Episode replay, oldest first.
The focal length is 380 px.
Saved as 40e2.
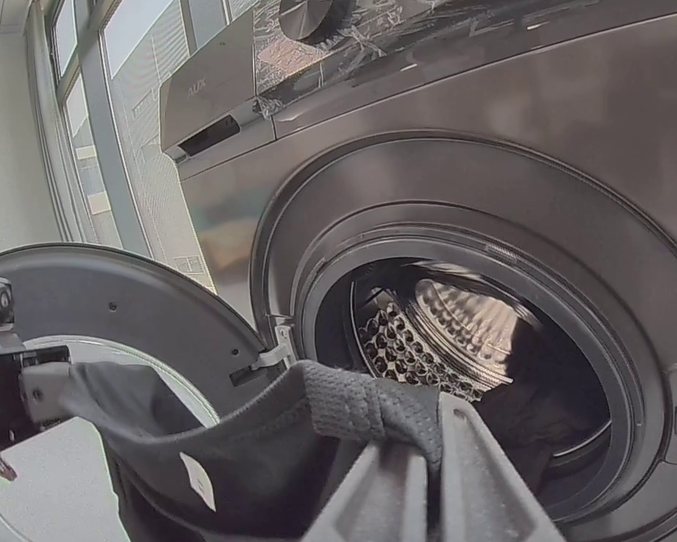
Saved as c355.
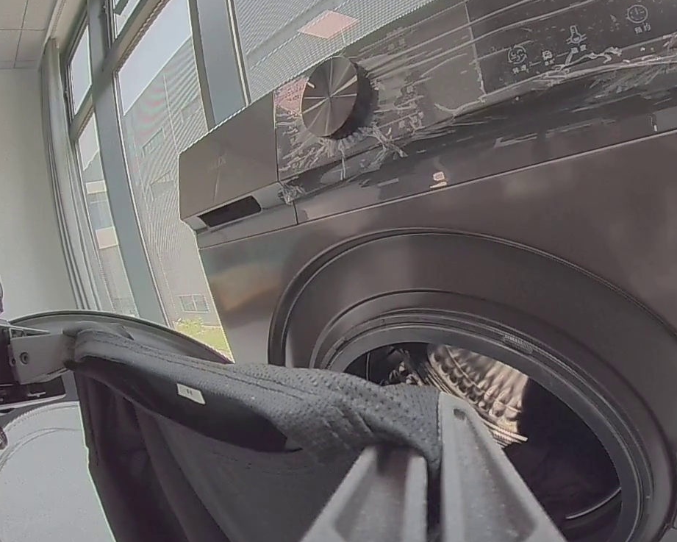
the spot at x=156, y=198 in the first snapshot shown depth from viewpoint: 207 cm
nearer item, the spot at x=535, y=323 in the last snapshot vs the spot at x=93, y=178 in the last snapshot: the spot at x=535, y=323 in the last snapshot
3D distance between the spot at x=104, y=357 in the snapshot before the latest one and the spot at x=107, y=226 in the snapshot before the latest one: 273 cm
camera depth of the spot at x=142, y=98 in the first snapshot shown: 187 cm
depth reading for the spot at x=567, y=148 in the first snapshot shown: 17 cm
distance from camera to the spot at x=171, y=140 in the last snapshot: 184 cm
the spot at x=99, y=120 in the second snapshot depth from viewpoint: 226 cm
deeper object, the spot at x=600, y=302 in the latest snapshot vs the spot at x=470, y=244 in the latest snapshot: the spot at x=470, y=244 in the latest snapshot
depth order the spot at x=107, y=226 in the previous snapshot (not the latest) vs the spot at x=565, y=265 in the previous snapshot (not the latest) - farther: the spot at x=107, y=226 in the previous snapshot (not the latest)
